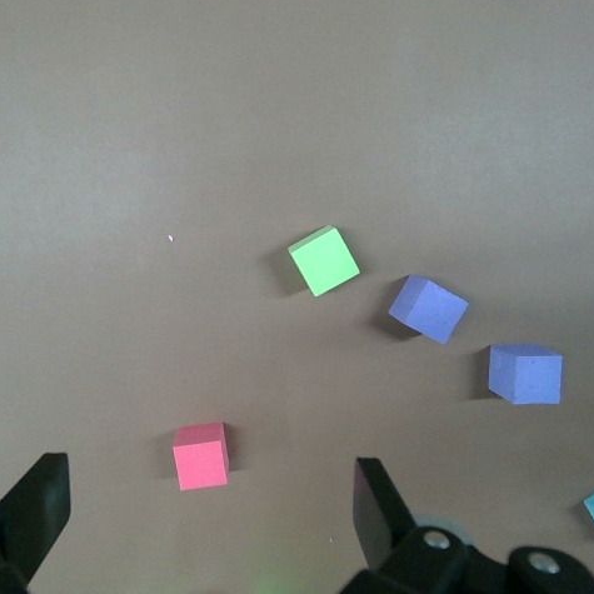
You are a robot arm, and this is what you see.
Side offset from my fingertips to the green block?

10.3 centimetres right

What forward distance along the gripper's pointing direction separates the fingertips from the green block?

40.8 centimetres

